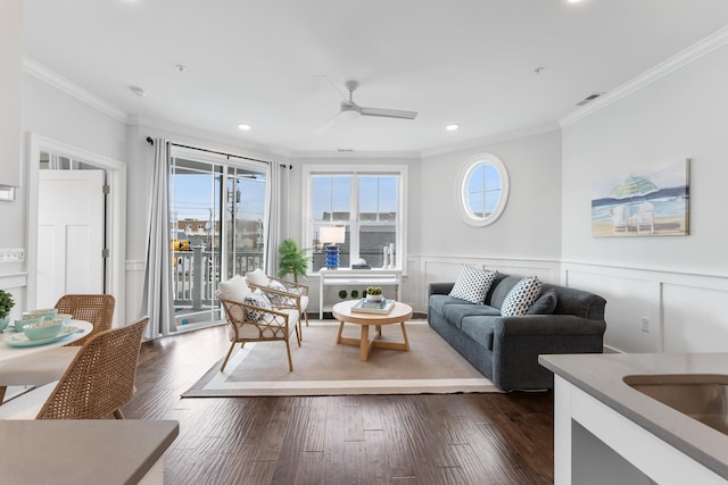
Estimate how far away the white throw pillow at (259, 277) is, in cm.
418.6
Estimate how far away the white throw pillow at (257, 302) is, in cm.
311.6
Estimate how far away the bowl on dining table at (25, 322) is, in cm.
170.5
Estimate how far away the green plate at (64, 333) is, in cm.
155.2
